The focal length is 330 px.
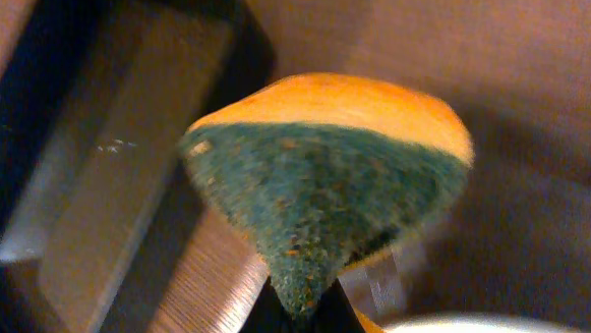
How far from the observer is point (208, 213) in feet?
0.60

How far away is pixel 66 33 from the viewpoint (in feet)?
0.80

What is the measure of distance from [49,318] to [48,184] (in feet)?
0.31

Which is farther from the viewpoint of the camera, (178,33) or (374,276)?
(178,33)

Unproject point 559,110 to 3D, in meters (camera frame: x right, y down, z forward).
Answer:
(0.097, -0.020, 0.116)

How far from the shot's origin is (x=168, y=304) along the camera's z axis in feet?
0.61

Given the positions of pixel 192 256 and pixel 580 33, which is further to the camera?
pixel 192 256

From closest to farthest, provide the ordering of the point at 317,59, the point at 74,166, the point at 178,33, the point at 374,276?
the point at 374,276, the point at 317,59, the point at 178,33, the point at 74,166

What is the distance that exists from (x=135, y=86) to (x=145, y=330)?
0.15m

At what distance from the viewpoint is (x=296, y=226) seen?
73 mm

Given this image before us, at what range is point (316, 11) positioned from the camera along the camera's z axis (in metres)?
0.17

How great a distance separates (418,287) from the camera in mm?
128

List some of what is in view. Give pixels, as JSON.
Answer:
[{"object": "sponge", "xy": [326, 183]}]

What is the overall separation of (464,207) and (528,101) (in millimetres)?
47

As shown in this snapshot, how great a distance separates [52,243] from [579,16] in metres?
0.33

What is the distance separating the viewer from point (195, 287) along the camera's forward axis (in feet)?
0.58

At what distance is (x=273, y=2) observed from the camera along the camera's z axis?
189mm

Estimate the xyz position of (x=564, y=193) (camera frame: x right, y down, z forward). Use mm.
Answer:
(94, 10, 111)
